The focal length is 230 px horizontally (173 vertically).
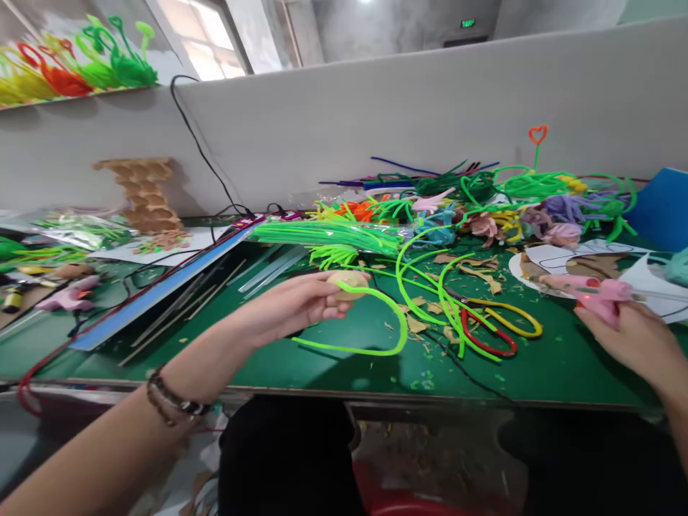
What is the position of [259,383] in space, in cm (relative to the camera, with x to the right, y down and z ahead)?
(-10.8, 21.6, 30.9)

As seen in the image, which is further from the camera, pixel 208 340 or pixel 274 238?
pixel 274 238

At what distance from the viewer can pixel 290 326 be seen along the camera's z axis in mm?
217

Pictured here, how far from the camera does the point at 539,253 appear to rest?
0.39 m

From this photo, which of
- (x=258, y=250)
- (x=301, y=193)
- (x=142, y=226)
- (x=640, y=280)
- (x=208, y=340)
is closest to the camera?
(x=208, y=340)

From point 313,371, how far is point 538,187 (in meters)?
0.54

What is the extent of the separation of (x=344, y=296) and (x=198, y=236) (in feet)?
2.27

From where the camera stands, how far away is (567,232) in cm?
38.5

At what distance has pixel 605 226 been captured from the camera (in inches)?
17.89

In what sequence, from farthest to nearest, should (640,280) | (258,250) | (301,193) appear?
1. (301,193)
2. (258,250)
3. (640,280)

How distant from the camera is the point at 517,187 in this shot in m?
0.39

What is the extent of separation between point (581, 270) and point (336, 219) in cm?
49.0

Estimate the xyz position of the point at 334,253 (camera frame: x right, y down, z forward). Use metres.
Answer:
(-0.016, -0.011, 0.450)

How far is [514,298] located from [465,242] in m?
0.20

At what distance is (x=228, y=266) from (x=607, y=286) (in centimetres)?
66.9

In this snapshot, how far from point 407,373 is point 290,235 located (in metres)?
0.38

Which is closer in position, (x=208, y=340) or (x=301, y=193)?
(x=208, y=340)

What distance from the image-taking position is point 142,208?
0.72 m

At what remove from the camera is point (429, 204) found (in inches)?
18.15

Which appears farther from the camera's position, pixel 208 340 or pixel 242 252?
pixel 242 252

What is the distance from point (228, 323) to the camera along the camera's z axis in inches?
7.40

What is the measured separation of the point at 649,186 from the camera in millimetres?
396

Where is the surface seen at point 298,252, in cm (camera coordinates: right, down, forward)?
(-10.3, -1.6, 54.1)
